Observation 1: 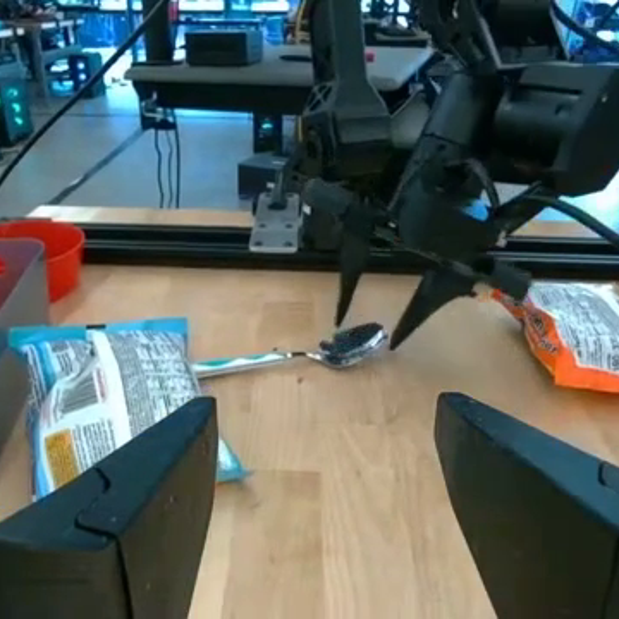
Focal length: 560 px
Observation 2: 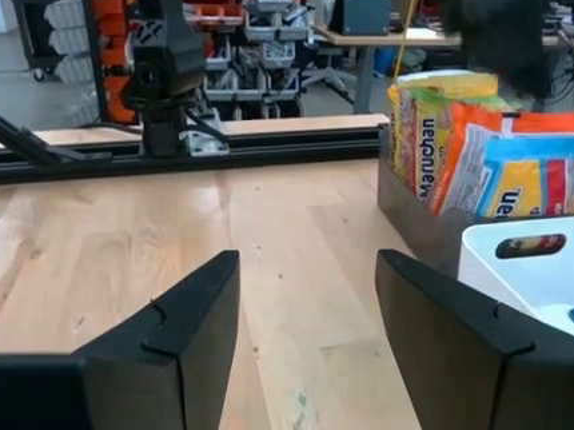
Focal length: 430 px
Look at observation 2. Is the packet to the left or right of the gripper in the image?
Right.

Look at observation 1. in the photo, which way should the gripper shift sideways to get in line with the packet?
Left.

